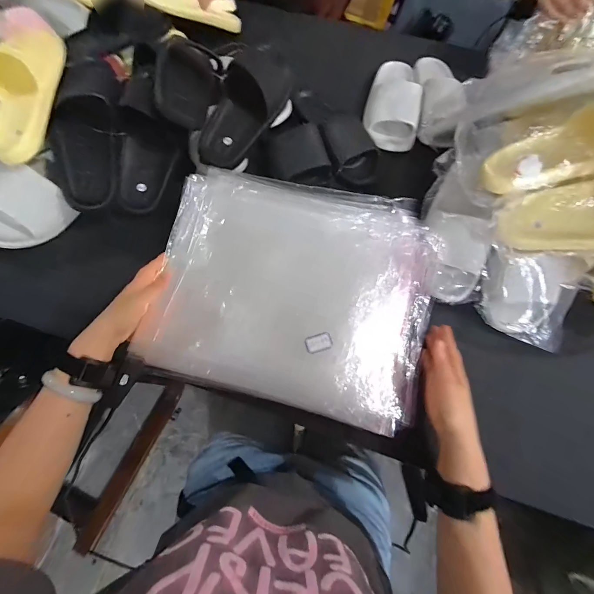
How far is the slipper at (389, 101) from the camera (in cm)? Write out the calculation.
Opposite edges: (401, 61), (385, 150)
True size across the view ≈ 19.9 cm
Size in the image = √((401 − 385)² + (150 − 61)²) = 90 px
Focal length ≈ 300 px
Depth = focal length × true size / size in the image = 300 × 19.9 / 90 = 66.3 cm
